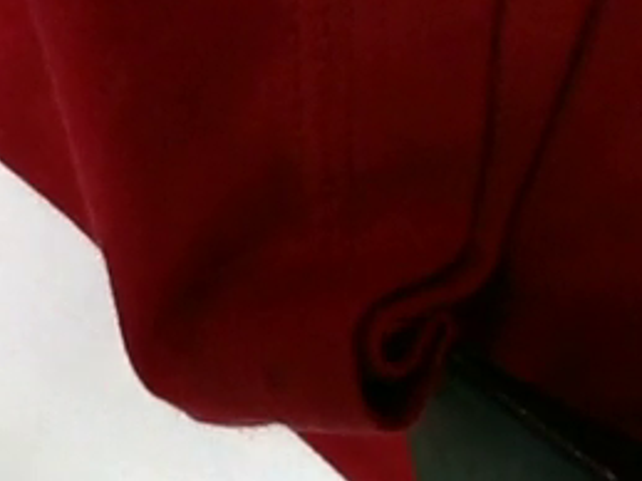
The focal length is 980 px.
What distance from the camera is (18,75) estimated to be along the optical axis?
17.6cm

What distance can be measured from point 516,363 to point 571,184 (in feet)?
0.10

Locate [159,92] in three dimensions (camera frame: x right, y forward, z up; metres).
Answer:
(-0.023, 0.135, 0.021)

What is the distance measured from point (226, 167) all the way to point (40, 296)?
9.7 cm

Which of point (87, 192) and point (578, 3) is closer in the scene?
point (578, 3)

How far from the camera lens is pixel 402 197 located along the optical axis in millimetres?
137

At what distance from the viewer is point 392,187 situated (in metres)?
0.14

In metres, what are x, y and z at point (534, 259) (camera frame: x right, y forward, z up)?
(0.029, 0.143, -0.003)

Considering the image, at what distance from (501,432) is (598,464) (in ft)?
0.05

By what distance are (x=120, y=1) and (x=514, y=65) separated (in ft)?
0.17

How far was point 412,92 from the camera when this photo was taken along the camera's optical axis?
13.0cm

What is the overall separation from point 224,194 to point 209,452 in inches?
4.09

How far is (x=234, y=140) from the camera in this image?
0.455ft

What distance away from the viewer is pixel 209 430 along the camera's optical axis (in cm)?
22.4

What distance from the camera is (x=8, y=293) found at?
0.737 ft

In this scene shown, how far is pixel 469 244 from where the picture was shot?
14.0 cm

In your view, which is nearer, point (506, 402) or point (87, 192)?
point (506, 402)

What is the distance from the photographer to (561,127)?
131mm

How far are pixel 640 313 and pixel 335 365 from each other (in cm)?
4.1

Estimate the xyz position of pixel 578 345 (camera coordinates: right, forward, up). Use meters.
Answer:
(0.036, 0.147, -0.015)
